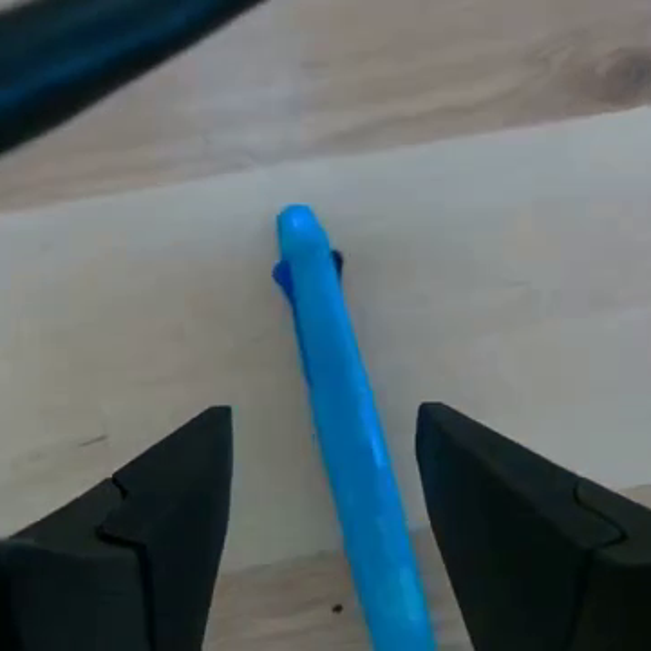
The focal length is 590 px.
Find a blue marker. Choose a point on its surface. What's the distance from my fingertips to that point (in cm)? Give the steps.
Where the fingertips would meet: pixel (329, 433), depth ≈ 11.0 cm
Blue marker: pixel (339, 425), depth ≈ 12.4 cm
Ahead = object depth − fingertip depth = 12.4 − 11.0 = 1.4 cm
Right of the fingertips ≈ 0.3 cm
Down from the fingertips ≈ 0.1 cm
Total distance = √(ahead² + right² + down²) = √(1.4² + 0.3² + 0.1²) = 1.4 cm
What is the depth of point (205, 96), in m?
0.128
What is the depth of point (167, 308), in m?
0.132
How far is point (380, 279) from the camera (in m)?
0.133
